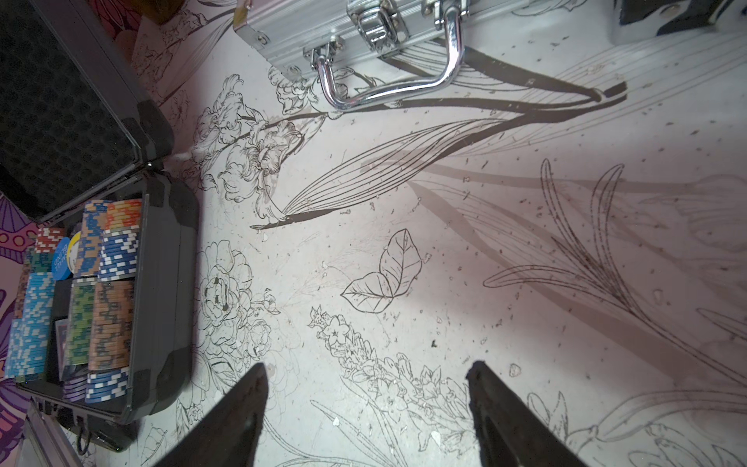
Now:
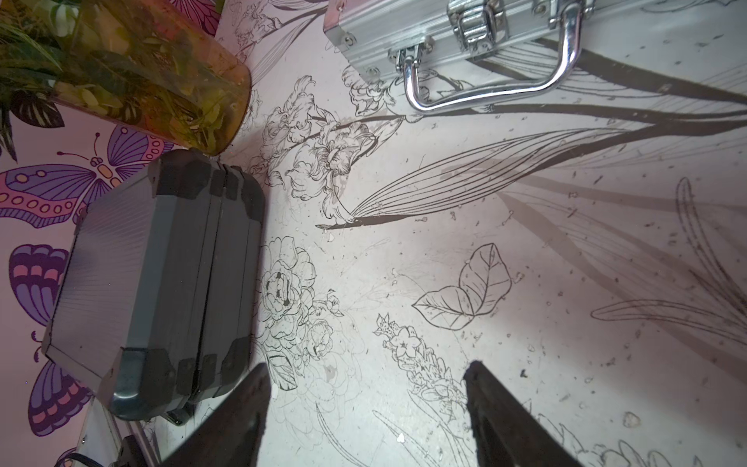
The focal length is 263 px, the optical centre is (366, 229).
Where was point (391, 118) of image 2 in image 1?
[315, 116]
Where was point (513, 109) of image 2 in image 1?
[417, 104]
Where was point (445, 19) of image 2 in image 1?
[347, 19]
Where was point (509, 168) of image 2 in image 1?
[416, 158]
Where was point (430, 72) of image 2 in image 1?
[347, 70]
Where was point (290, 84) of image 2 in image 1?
[218, 83]
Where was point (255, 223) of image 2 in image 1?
[187, 230]
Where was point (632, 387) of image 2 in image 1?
[514, 342]
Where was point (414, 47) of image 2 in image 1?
[326, 46]
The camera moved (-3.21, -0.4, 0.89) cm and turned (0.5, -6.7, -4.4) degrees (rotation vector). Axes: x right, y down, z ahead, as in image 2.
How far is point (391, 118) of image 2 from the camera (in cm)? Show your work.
In image 1: (315, 116)
Lens distortion: small, but non-square pixels can throw off triangulation
Depth ≈ 22.6 cm
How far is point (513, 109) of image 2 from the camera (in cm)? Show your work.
In image 1: (417, 104)
Lens distortion: small, but non-square pixels can throw off triangulation
Depth ≈ 17.2 cm
